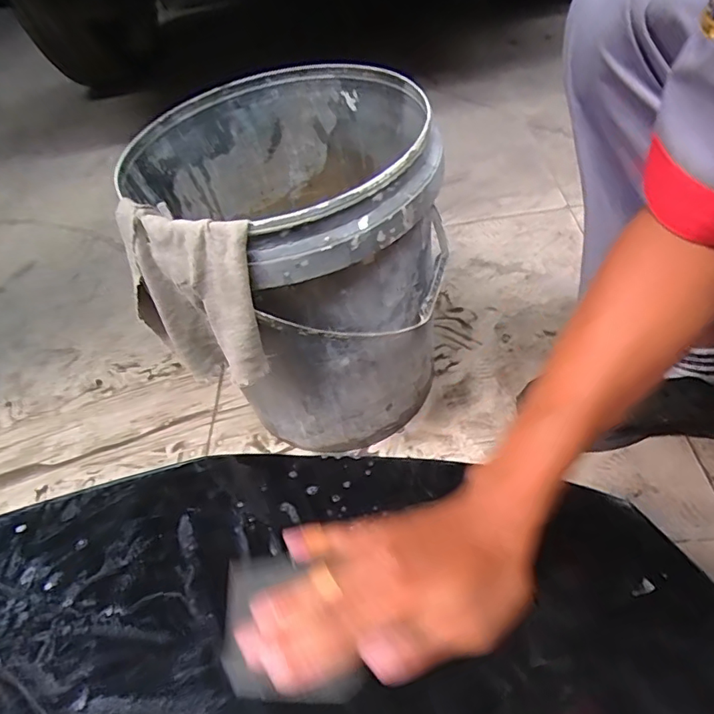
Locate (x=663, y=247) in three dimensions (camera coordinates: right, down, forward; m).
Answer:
(0.193, -0.069, 0.327)

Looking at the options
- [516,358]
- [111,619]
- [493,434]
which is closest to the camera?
[111,619]

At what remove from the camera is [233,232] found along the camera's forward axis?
393 mm

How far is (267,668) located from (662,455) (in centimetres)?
51.6

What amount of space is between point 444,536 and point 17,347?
0.92 m

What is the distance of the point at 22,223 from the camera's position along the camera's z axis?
123.4 cm

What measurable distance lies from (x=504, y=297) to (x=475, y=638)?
62.3 cm

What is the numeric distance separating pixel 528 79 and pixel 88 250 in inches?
45.14

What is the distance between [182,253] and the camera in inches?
16.38

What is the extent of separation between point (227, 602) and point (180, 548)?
0.06m

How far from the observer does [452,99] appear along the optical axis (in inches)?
50.61

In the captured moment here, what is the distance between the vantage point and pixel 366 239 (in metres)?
0.42

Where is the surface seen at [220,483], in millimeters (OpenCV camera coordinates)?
(-107, 99, 407)

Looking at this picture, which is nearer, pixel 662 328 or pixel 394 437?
pixel 662 328

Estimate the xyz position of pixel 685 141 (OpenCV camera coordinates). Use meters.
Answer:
(0.186, -0.122, 0.294)

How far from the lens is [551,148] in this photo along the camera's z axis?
3.566 ft

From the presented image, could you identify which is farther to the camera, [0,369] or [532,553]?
[0,369]

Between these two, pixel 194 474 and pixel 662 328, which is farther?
pixel 194 474

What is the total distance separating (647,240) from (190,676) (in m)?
0.39

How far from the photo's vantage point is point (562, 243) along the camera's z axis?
0.88m

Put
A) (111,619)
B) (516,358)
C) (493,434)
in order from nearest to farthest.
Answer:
(111,619)
(493,434)
(516,358)

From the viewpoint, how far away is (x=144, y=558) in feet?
1.18

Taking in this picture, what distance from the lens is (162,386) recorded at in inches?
31.86
